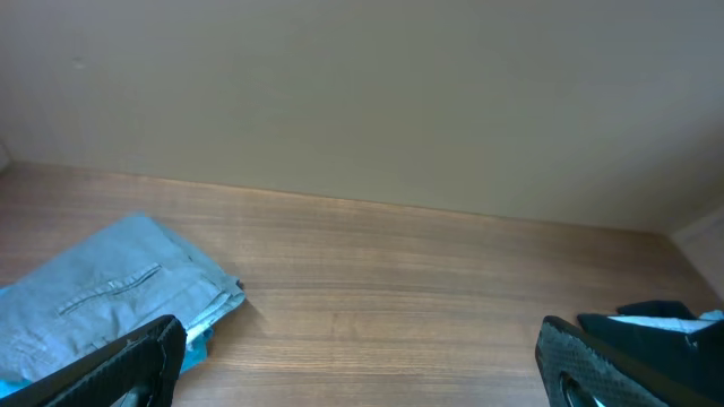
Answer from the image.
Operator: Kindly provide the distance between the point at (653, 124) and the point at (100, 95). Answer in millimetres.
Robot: Approximately 992 millimetres.
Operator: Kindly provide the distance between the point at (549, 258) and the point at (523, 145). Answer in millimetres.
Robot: Approximately 288 millimetres.
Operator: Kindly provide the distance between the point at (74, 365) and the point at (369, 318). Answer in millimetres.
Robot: Approximately 601 millimetres.
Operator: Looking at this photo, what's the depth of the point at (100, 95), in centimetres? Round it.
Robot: Estimated at 60 centimetres.
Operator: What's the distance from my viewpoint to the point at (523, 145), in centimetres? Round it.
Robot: It's 72 centimetres away.
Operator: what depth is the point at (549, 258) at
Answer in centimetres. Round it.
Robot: 84 centimetres from the camera.
